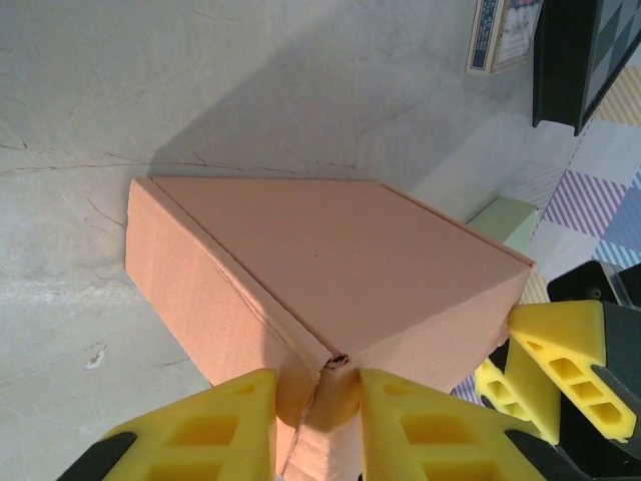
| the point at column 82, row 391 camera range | 16 cm. |
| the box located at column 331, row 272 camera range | 12 cm. |
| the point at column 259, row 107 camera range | 17 cm. |
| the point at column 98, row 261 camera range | 15 cm. |
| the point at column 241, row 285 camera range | 10 cm. |
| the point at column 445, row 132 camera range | 29 cm. |
